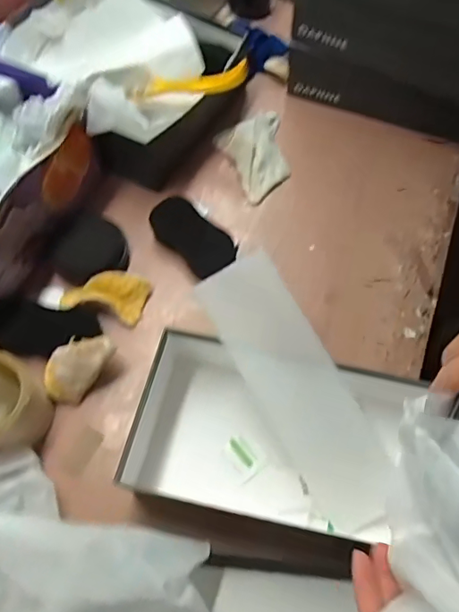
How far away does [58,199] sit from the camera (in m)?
0.62

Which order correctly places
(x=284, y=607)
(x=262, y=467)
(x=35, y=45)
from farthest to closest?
1. (x=35, y=45)
2. (x=262, y=467)
3. (x=284, y=607)

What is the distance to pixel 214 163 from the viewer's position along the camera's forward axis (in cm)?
73.5

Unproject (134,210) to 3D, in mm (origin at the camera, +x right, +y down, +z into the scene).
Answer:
(-121, -124, 650)

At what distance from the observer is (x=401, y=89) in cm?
68.3

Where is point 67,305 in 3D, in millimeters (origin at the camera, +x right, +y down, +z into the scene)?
(-191, -2, 614)

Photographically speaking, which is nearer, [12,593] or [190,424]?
[12,593]

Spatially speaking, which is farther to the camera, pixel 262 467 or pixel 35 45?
pixel 35 45

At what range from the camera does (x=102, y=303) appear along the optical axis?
0.61 meters

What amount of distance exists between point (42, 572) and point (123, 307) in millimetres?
284

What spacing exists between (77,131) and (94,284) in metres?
0.18

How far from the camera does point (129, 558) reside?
0.44 m

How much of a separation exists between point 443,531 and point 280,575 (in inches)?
9.31

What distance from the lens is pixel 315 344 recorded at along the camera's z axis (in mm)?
495

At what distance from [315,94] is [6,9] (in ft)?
1.59

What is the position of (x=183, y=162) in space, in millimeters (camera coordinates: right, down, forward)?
(-67, -216, 749)

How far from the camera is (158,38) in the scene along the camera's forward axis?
74.9cm

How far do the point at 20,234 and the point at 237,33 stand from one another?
427mm

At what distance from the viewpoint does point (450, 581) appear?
11.72 inches

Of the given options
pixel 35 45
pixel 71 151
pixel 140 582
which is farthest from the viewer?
pixel 35 45

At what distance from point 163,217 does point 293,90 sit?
0.31m

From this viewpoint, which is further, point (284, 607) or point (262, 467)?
point (262, 467)

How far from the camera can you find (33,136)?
0.59 meters
